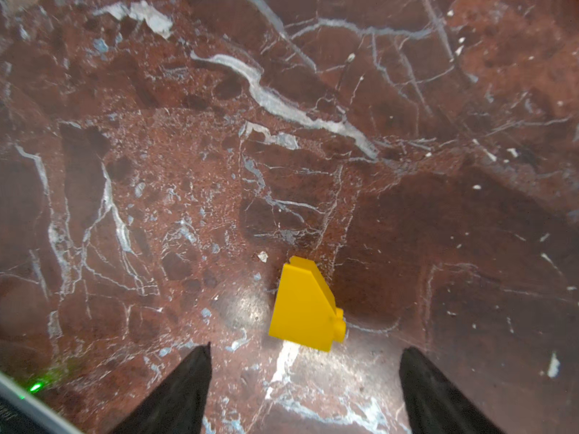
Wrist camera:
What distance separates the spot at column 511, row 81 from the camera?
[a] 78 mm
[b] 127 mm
[b] 127 mm

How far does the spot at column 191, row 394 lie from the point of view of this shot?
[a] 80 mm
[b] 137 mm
[a] 80 mm

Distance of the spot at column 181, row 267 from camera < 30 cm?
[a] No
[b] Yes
[b] Yes

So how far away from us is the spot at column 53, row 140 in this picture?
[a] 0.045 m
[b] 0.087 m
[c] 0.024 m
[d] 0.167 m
[d] 0.167 m

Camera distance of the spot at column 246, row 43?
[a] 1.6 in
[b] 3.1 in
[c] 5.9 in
[c] 5.9 in

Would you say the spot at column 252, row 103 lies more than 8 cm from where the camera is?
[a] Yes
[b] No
[a] Yes

